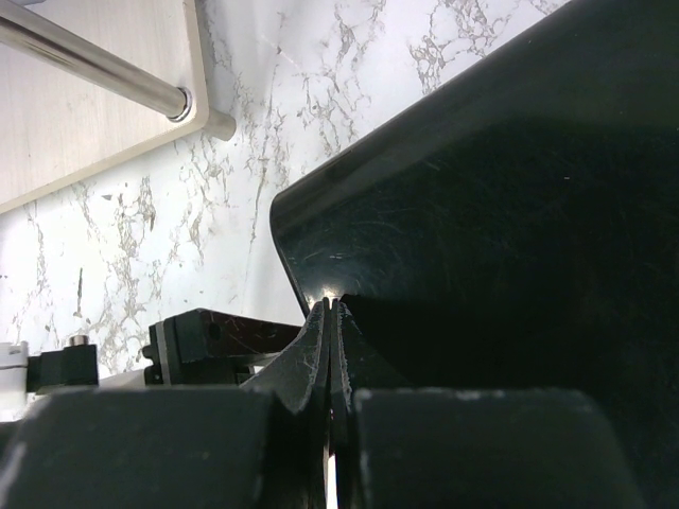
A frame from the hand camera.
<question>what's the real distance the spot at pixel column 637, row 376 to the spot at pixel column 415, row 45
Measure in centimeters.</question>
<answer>30.6 centimetres</answer>
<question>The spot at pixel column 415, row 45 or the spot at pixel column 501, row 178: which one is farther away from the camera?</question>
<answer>The spot at pixel column 415, row 45</answer>
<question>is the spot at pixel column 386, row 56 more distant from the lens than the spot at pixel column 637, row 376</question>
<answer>Yes</answer>
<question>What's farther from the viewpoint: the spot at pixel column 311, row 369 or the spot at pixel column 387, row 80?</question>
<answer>The spot at pixel column 387, row 80</answer>
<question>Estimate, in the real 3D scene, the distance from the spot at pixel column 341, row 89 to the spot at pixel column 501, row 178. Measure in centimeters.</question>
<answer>26.7 centimetres</answer>
